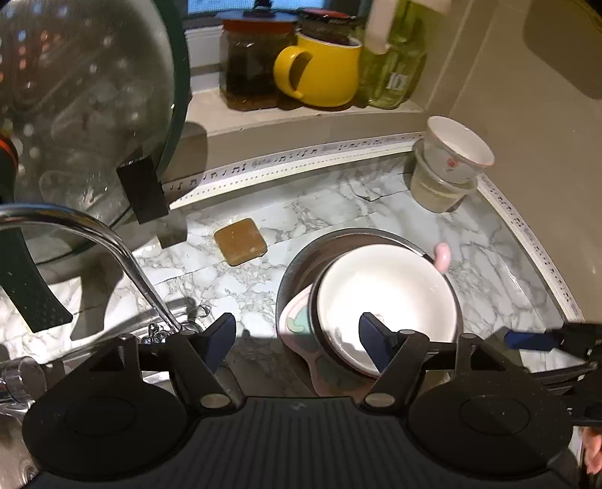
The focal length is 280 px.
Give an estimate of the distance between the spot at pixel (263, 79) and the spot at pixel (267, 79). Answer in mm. 5 mm.
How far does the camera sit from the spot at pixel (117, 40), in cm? 12.2 cm.
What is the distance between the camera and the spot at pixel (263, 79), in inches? 9.8 in.
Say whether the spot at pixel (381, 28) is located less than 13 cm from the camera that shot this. No.
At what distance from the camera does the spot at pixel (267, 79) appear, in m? 0.252 m.
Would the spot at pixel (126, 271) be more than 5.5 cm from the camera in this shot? Yes.
